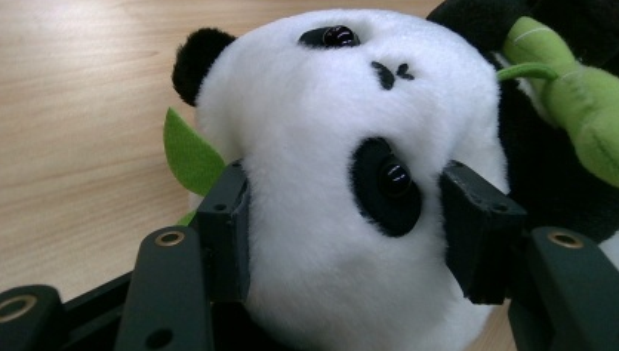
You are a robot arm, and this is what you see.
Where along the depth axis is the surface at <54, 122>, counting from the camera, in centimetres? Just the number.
14.9

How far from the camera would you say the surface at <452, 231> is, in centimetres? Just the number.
8.7

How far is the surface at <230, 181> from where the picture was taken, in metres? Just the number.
0.085

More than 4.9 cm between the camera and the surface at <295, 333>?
Yes.

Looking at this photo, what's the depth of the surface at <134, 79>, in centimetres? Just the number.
18.0

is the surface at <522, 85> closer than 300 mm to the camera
Yes.

